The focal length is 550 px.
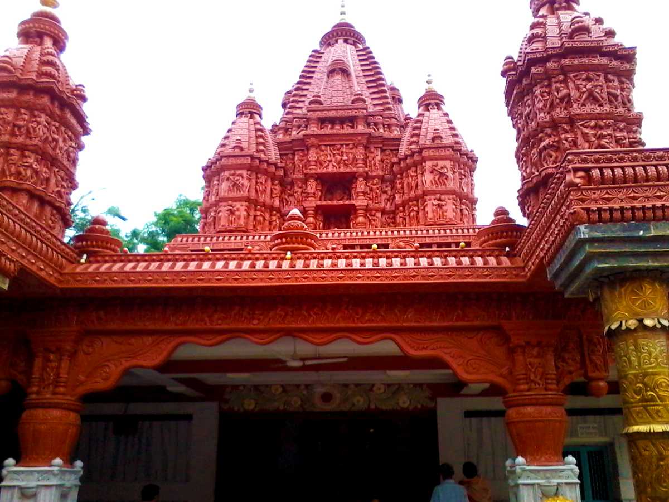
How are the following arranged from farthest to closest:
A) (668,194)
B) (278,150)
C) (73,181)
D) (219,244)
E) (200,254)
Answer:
1. (278,150)
2. (219,244)
3. (73,181)
4. (200,254)
5. (668,194)

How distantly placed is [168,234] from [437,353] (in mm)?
32081

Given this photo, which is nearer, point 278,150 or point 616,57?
point 616,57

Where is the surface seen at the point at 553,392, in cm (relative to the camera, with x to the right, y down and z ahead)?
(236, 153, 599)

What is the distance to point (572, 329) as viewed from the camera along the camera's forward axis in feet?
20.7

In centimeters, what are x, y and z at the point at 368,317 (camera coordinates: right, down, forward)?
(38, 76, 629)

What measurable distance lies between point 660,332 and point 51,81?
785cm

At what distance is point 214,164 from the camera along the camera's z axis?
20266 millimetres

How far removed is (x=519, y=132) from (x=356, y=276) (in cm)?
480

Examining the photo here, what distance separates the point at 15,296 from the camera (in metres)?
6.46

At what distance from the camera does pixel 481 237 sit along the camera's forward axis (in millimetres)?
6992

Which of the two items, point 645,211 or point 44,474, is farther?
point 44,474

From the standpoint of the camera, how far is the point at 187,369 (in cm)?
845

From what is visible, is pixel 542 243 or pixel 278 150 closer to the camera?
pixel 542 243

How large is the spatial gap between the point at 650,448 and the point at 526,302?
2196mm

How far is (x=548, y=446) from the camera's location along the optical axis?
587 centimetres

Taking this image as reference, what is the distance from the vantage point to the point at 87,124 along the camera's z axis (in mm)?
8469

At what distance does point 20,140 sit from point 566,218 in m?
6.79

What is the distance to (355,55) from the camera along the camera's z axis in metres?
25.3

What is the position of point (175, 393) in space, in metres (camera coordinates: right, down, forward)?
(-2.86, 2.57, 10.01)

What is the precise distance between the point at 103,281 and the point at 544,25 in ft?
25.9

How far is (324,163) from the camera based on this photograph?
20656 millimetres

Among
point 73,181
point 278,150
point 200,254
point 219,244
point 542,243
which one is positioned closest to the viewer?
point 542,243
